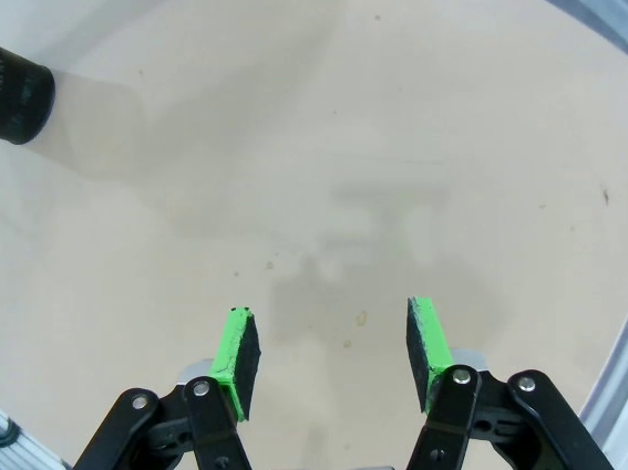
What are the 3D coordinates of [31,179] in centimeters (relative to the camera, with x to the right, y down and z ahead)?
(-24.4, -4.8, 28.8)

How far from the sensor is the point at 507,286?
0.808 ft

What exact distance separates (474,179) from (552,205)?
59mm

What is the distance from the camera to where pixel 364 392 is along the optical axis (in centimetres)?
25.9

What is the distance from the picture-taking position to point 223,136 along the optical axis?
0.903 ft

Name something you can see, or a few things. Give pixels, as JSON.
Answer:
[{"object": "holder", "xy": [10, 98]}]

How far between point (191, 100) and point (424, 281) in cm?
20.9

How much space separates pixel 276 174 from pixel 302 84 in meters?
0.067

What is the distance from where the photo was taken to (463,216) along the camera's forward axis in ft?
0.829

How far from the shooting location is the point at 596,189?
236 millimetres

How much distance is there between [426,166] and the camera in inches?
10.14

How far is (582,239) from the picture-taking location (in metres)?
0.237

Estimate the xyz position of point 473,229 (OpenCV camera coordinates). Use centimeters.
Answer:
(10.5, -0.4, 25.2)

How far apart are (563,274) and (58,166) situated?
392 mm

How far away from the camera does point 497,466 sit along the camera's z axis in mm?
243
